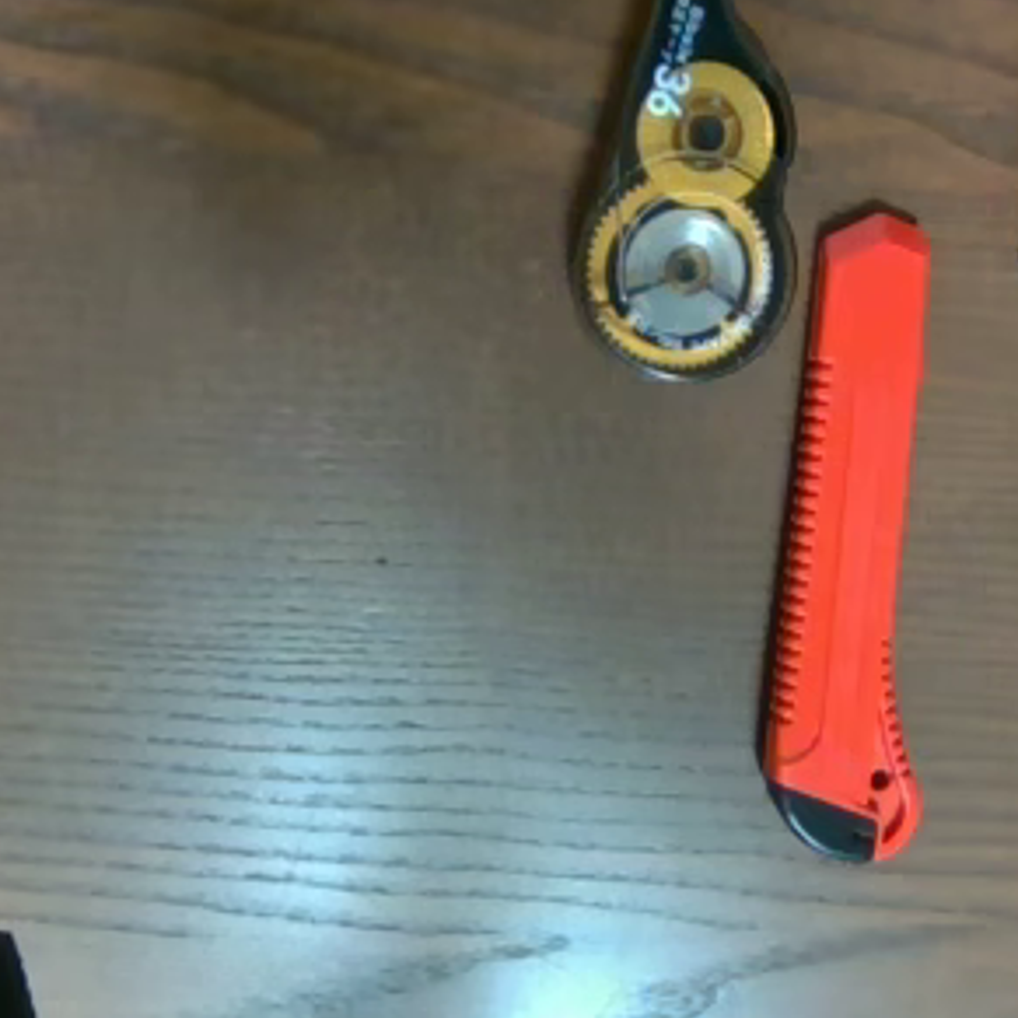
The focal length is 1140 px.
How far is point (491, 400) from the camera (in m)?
0.26
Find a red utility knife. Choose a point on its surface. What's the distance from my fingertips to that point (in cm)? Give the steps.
Where the fingertips would meet: pixel (535, 999), depth ≈ 9.5 cm
Red utility knife: pixel (837, 767), depth ≈ 26.5 cm
Ahead = object depth − fingertip depth = 26.5 − 9.5 = 17.0 cm
Right of the fingertips ≈ 6.9 cm
Down from the fingertips ≈ 0.6 cm
Distance = √(ahead² + right² + down²) = √(17.0² + 6.9² + 0.6²) = 18.4 cm
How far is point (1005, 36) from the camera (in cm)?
24.9
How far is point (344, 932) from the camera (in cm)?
27.8
